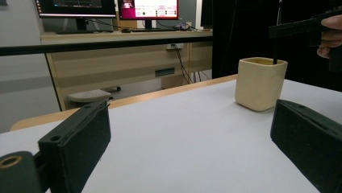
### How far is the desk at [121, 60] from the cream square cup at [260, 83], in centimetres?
I'd say 125.6 cm.

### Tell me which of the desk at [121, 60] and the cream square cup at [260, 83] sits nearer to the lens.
Closer: the cream square cup

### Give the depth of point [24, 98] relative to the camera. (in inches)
About 45.7 in.

